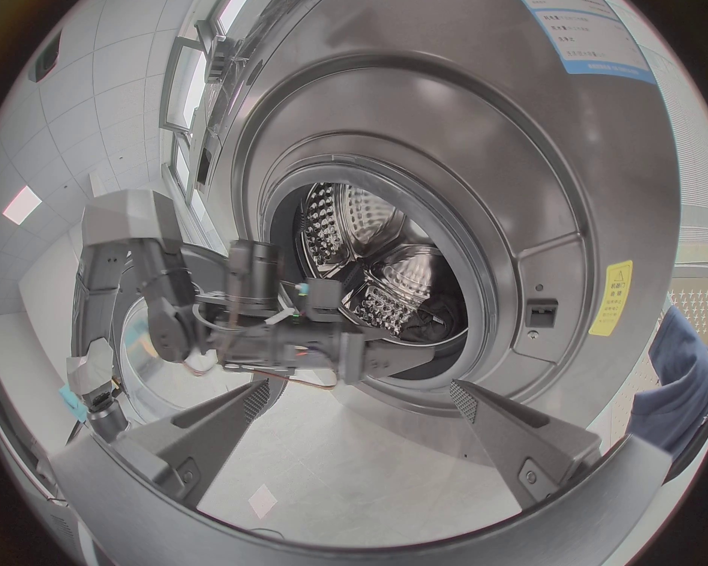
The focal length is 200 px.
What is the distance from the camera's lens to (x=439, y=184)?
10.4cm

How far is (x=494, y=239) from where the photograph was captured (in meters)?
0.101

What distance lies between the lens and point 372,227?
504mm

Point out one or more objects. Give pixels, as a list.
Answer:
- blue garment (680, 387)

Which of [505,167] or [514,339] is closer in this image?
[505,167]

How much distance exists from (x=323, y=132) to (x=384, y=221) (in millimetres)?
360

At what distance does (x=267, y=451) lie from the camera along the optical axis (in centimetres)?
50.7

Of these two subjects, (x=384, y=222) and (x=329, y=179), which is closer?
(x=329, y=179)

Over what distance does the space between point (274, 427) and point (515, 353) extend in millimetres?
806

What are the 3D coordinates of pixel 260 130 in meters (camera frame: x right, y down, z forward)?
(-0.095, -0.154, 0.153)

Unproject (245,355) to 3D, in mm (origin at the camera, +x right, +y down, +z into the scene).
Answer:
(-94, 63, 148)

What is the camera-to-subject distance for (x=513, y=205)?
0.273ft

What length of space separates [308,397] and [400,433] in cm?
40.4

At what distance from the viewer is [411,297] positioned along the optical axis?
531 millimetres

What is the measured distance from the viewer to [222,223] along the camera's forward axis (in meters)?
0.332

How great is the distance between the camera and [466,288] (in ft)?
0.415

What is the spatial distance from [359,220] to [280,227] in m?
0.304

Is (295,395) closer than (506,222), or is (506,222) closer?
(506,222)
